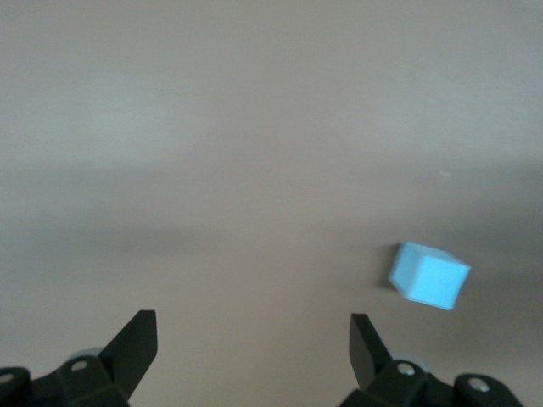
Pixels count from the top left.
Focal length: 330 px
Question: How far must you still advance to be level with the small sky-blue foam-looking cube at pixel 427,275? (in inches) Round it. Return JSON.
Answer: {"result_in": 9}

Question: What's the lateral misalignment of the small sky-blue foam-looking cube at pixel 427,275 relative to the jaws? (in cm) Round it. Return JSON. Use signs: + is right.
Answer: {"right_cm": 19}

